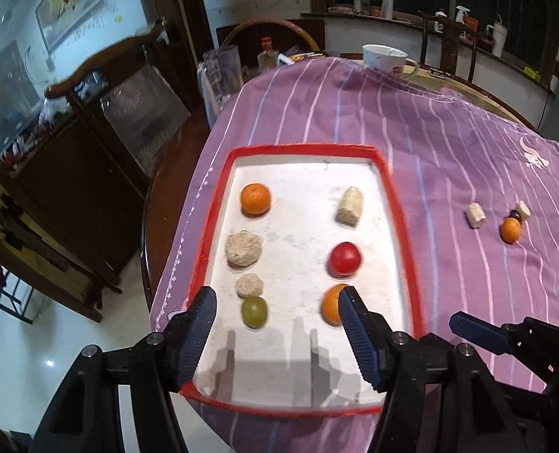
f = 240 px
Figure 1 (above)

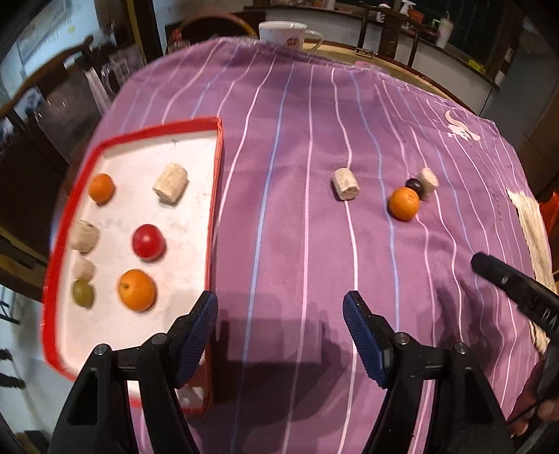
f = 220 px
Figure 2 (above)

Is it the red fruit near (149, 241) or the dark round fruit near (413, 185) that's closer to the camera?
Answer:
The red fruit.
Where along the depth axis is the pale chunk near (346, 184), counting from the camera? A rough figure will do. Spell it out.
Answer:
Twenty-one centimetres.
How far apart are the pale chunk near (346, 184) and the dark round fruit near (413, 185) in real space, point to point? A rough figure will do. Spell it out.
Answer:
Eight centimetres.
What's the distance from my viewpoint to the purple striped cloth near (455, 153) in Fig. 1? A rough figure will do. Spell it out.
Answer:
Thirty-two centimetres.
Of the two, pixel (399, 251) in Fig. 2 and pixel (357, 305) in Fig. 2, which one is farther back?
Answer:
Pixel (399, 251) in Fig. 2.
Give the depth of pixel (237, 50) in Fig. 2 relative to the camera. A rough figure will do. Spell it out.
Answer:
Thirty-two centimetres.
